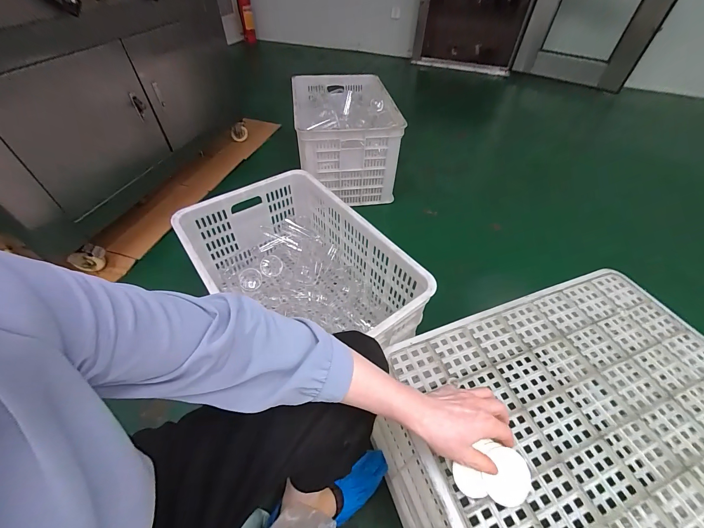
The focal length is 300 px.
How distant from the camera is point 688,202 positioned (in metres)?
1.573

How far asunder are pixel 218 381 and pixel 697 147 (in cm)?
227.1

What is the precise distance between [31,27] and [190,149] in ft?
1.930

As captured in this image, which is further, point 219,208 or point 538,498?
point 219,208

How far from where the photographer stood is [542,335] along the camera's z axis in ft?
1.819

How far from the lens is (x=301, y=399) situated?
0.365 metres

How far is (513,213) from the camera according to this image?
6.464ft

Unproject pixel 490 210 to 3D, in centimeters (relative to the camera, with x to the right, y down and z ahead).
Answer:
(92.4, -35.7, 200.9)

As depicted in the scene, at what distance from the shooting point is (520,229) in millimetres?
1977

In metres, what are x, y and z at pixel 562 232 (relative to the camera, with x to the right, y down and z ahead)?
(1.326, -0.199, 1.894)

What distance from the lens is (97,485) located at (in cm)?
23.3

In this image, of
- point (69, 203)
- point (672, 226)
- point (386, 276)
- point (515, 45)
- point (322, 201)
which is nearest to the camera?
point (386, 276)

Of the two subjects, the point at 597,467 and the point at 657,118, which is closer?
the point at 597,467

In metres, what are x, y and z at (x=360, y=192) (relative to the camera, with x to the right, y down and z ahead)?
(0.034, -0.308, 1.286)

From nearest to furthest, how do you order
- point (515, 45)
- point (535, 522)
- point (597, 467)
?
1. point (535, 522)
2. point (597, 467)
3. point (515, 45)

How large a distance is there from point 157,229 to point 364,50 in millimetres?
2114

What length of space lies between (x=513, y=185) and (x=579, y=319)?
5.284 feet

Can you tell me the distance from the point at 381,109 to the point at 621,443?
1.233 meters

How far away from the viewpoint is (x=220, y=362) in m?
0.321

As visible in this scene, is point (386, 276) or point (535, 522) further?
point (386, 276)

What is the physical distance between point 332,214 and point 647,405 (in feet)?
2.569

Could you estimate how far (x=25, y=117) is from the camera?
0.955 meters

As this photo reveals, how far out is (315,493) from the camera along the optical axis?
0.532 m
